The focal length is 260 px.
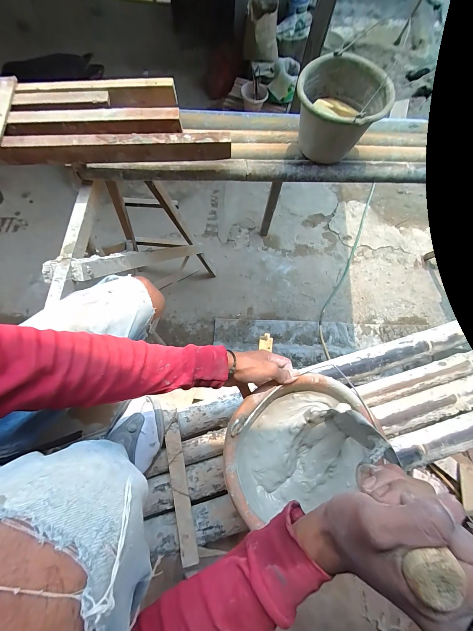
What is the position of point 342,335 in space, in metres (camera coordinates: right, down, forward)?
(0.889, 0.171, 2.178)

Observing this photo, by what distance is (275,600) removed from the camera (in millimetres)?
202

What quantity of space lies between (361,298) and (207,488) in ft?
7.185

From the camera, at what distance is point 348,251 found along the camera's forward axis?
240.6 cm

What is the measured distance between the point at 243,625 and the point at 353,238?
266.6 centimetres

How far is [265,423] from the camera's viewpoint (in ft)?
1.505

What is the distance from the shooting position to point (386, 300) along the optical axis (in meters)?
2.291

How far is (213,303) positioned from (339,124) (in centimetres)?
167.6

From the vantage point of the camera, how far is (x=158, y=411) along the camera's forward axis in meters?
0.529

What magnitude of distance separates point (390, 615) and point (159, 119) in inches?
101.95

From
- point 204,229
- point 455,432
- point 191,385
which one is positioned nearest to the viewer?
point 191,385

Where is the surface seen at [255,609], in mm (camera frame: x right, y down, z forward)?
(15, 237, 209)

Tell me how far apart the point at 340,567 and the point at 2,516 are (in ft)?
0.766

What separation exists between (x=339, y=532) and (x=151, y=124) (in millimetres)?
902

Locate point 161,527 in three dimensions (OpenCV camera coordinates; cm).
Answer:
(-14.0, 39.7, 48.8)

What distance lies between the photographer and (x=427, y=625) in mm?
157

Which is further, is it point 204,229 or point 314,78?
point 204,229

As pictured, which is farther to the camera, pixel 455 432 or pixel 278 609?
pixel 455 432

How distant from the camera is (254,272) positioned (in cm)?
229.9

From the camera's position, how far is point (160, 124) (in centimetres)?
70.6

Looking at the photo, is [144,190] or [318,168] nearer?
[318,168]

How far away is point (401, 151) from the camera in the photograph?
849mm

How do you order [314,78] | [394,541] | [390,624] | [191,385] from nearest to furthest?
[394,541] → [191,385] → [314,78] → [390,624]
